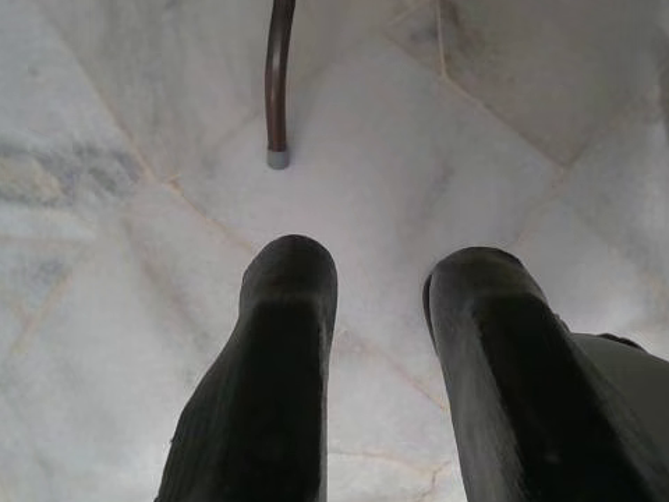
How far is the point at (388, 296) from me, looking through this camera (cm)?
62.8 centimetres

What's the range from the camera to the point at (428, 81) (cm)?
60.9 centimetres

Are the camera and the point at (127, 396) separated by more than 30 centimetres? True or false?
true

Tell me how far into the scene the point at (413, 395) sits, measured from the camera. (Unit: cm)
63.2 centimetres

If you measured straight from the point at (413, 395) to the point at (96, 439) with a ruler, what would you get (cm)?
38.8 centimetres

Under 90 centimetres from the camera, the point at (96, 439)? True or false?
true

